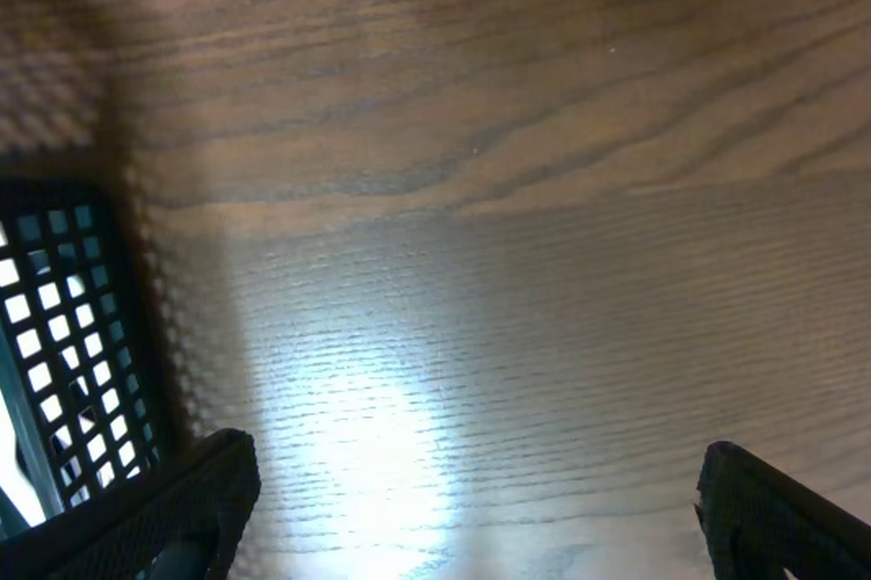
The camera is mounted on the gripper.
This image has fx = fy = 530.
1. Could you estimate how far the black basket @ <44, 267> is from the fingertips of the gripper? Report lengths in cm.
18.2 cm
